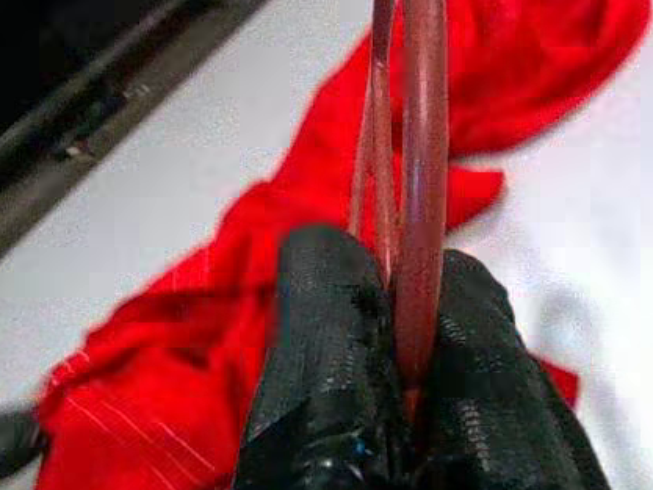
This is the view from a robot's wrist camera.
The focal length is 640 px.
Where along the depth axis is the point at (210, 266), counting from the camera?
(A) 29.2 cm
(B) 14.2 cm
(A)
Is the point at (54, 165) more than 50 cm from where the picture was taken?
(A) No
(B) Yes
(B)
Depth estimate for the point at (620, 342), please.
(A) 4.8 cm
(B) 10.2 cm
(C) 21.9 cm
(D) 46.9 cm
(C)
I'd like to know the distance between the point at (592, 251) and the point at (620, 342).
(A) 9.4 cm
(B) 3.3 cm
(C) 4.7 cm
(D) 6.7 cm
(C)
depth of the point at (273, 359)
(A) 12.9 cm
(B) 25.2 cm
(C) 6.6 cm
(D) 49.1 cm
(C)
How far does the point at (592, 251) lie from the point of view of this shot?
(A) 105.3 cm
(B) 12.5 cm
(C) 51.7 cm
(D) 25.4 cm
(D)
